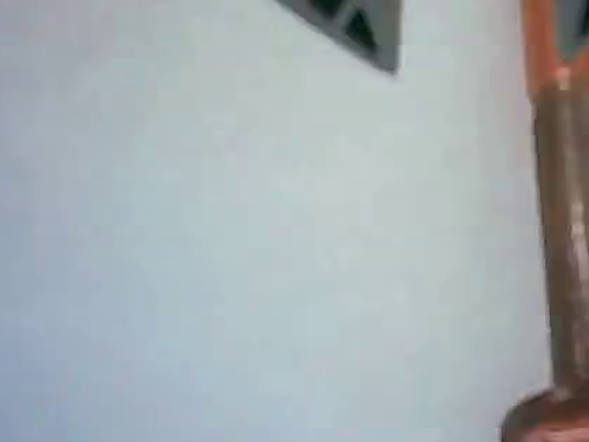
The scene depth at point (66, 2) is 140 mm.
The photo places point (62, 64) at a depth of 148 mm.
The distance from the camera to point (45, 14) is 142 mm.
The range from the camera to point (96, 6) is 140 mm.
